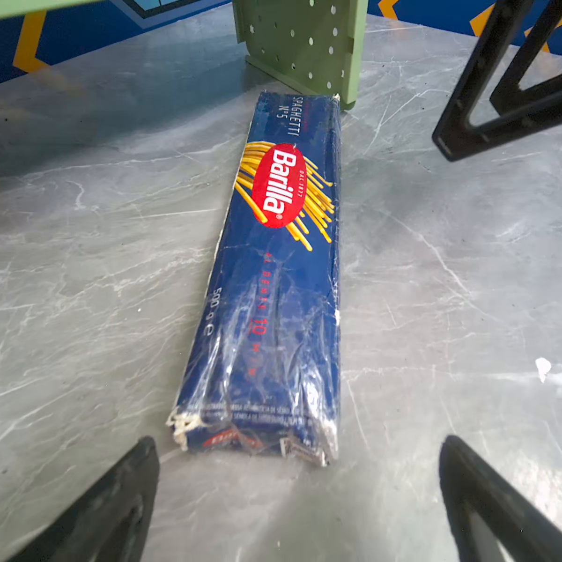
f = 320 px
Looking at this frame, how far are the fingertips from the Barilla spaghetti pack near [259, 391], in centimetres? 3.2
